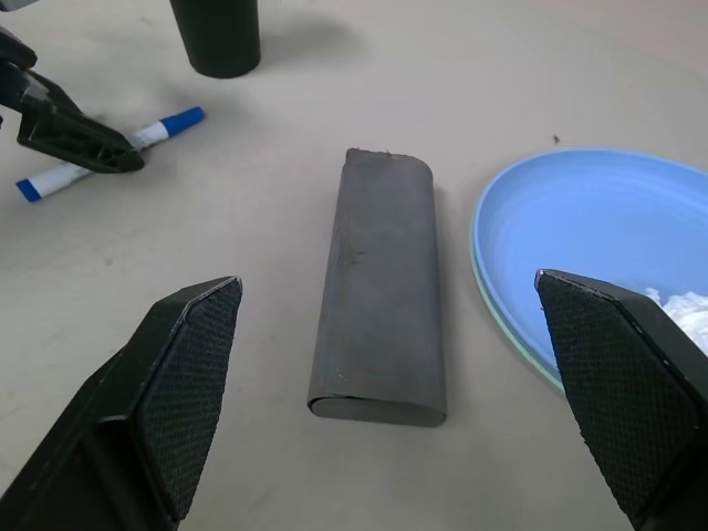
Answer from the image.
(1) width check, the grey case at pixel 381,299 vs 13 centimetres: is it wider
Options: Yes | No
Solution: No
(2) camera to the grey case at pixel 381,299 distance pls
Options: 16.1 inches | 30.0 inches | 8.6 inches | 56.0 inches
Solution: 8.6 inches
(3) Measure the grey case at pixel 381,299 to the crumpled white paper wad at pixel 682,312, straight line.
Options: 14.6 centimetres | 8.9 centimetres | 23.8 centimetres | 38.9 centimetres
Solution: 14.6 centimetres
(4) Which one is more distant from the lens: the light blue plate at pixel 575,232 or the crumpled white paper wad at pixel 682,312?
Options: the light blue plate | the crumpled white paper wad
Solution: the light blue plate
